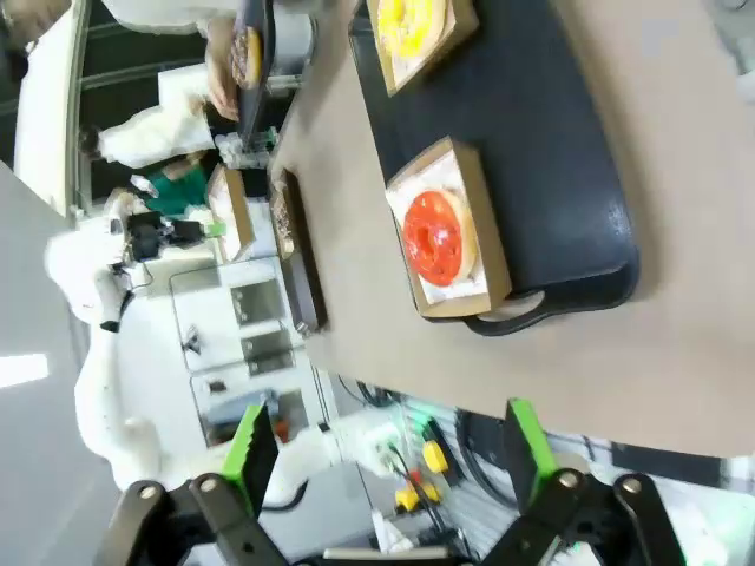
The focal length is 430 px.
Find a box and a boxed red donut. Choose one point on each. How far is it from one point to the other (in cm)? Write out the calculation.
Box: pixel (463, 22), depth ≈ 28.3 cm
Boxed red donut: pixel (439, 197), depth ≈ 36.4 cm
Offset across the image ≈ 12.9 cm
Depth offset = 36.4 - 28.3 = 8.1 cm
Straight-line distance = √(offset across the image² + depth offset²) = √(12.9² + 8.1²) = 15.2 cm
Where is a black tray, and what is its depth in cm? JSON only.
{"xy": [507, 94], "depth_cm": 30.0}
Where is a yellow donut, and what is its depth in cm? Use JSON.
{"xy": [409, 24], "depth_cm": 33.2}
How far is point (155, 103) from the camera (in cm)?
391.9
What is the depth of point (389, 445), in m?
1.031
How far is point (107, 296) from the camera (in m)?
0.681
